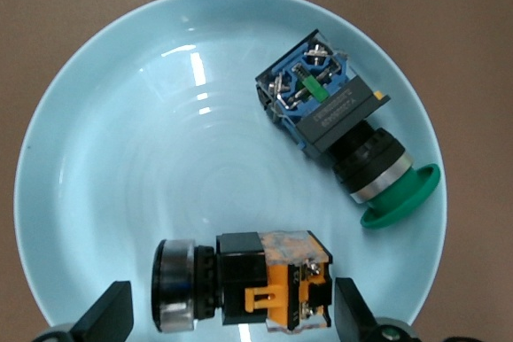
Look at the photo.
How far from the tips of my gripper is the light blue plate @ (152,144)? Measure in centimetres.
7.9 centimeters
